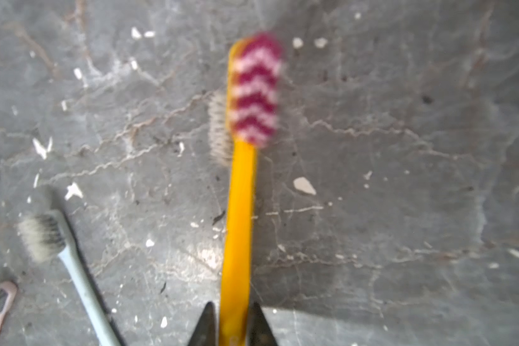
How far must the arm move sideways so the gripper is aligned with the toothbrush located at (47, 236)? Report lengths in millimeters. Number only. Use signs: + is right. -95
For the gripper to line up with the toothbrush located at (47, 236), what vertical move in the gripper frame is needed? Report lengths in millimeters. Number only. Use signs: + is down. -21
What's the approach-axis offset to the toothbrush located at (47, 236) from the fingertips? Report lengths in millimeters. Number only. 23
